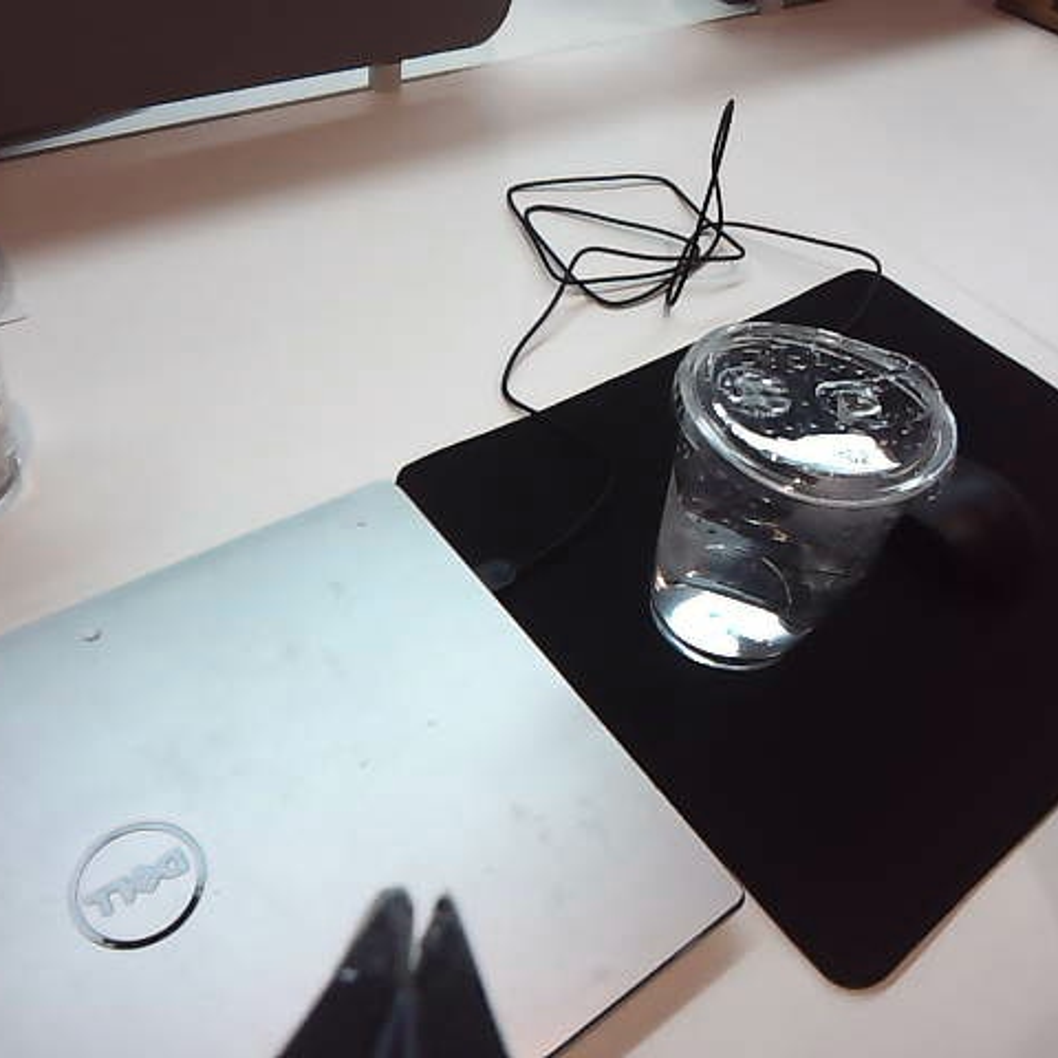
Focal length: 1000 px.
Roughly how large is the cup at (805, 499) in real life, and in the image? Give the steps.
True size: about 13.0 cm
Edges: (790, 650), (824, 330)
Size in pixels = sqrt((824 - 790)^2 + (650 - 330)^2) = 322 px
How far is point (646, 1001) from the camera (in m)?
0.328
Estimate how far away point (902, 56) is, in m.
0.886
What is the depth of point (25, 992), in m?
0.292
